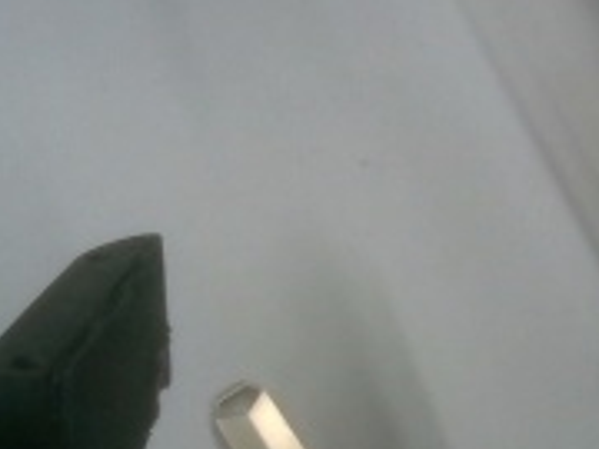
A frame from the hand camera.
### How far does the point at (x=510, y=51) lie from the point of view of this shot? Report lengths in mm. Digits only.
194

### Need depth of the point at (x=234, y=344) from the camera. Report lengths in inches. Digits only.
6.1

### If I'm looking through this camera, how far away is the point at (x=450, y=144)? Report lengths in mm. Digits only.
180

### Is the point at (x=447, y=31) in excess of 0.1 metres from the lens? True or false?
True

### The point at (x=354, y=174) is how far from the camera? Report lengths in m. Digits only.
0.174

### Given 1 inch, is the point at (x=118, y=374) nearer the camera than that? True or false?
False

